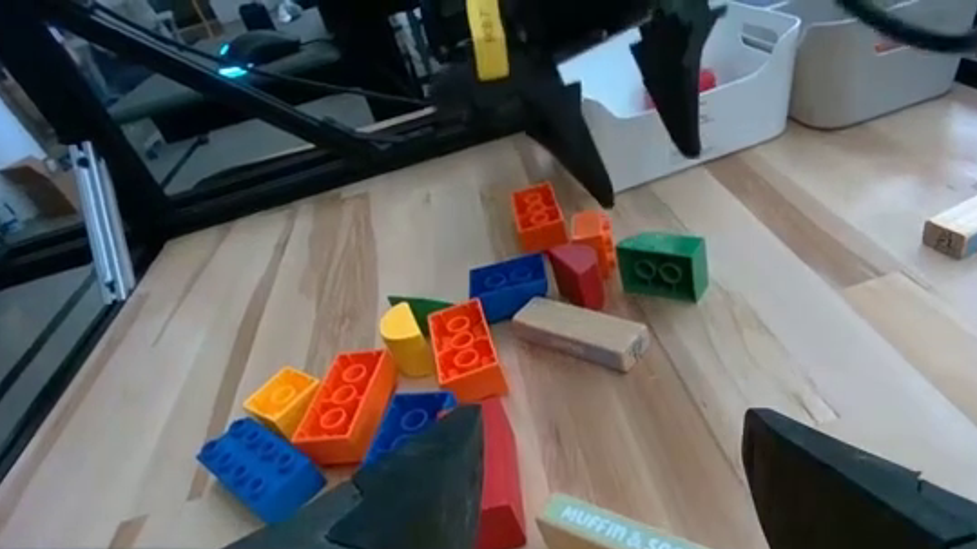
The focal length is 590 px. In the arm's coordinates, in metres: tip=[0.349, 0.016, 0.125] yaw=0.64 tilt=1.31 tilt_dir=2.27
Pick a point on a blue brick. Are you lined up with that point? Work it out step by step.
Blue brick: pixel (261, 470)
Spot straight below the gripper: below the picture
Offset right in the picture ≈ -0.182 m
Offset up in the picture ≈ 0.109 m
Picture right, in the arm's axes = (cos(yaw), sin(yaw)) = (cos(0.64), sin(0.64)) = (0.802, 0.597)
Picture up, in the arm's axes = (-sin(yaw), cos(yaw)) = (-0.597, 0.802)
Move = offset right × picture right + offset up × picture up = -0.182 × (0.802, 0.597) + 0.109 × (-0.597, 0.802) = (-0.211, -0.021) m
Goal = tip + move = (0.349, 0.016) + (-0.211, -0.021) = (0.138, -0.005) m
Length of the move = √((-0.211)² + (-0.021)²) = 0.212 m
Lined up (within 0.02 m)? 0.212 ≥ 0.02, so no
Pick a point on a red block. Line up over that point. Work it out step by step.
Red block: pixel (501, 519)
Spot straight below the gripper: below the picture
Offset right in the picture ≈ -0.059 m
Offset up in the picture ≈ 0.064 m
Picture right, in the arm's axes = (cos(yaw), sin(yaw)) = (cos(0.64), sin(0.64)) = (0.802, 0.597)
Picture up, in the arm's axes = (-sin(yaw), cos(yaw)) = (-0.597, 0.802)
Move = offset right × picture right + offset up × picture up = -0.059 × (0.802, 0.597) + 0.064 × (-0.597, 0.802) = (-0.086, 0.016) m
Goal = tip + move = (0.349, 0.016) + (-0.086, 0.016) = (0.263, 0.032) m
Length of the move = √((-0.086)² + 0.016²) = 0.087 m
Lined up before moving (within 0.02 m)? 0.087 ≥ 0.02, so no
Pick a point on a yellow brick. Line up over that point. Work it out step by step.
Yellow brick: pixel (278, 401)
Spot straight below the gripper: below the picture
Offset right in the picture ≈ -0.193 m
Offset up in the picture ≈ 0.158 m
Picture right, in the arm's axes = (cos(yaw), sin(yaw)) = (cos(0.64), sin(0.64)) = (0.802, 0.597)
Picture up, in the arm's axes = (-sin(yaw), cos(yaw)) = (-0.597, 0.802)
Move = offset right × picture right + offset up × picture up = -0.193 × (0.802, 0.597) + 0.158 × (-0.597, 0.802) = (-0.249, 0.011) m
Goal = tip + move = (0.349, 0.016) + (-0.249, 0.011) = (0.100, 0.027) m
Length of the move = √((-0.249)² + 0.011²) = 0.249 m
Lined up before moving (within 0.02 m)? 0.249 ≥ 0.02, so no
